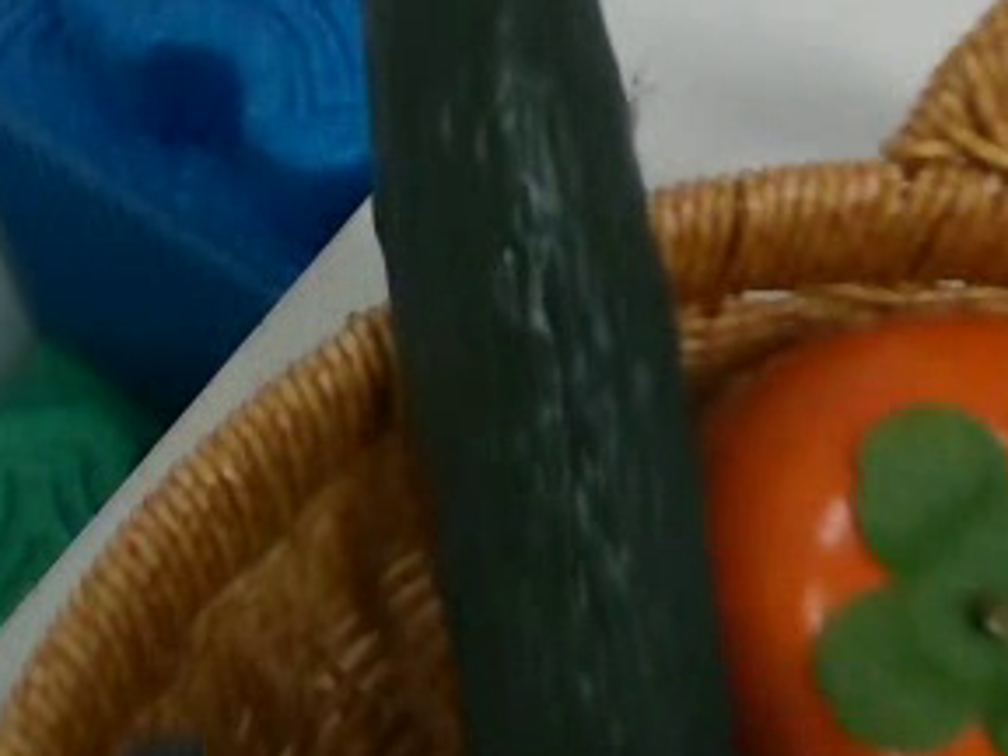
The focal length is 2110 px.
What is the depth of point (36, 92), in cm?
52.4
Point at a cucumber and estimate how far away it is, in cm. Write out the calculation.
Position in the image: (547, 411)
Endpoints: (408, 434), (682, 397)
Size in pixels = √((682 − 408)² + (434 − 397)²) = 276 px
Physical size ≈ 3.5 cm
Distance = focal length × physical size ÷ size in pixels = 2110 × 3.5 ÷ 276 = 26.8 cm
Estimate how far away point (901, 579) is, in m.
0.28
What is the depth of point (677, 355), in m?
0.26
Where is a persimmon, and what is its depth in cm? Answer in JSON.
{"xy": [1002, 621], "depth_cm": 27.5}
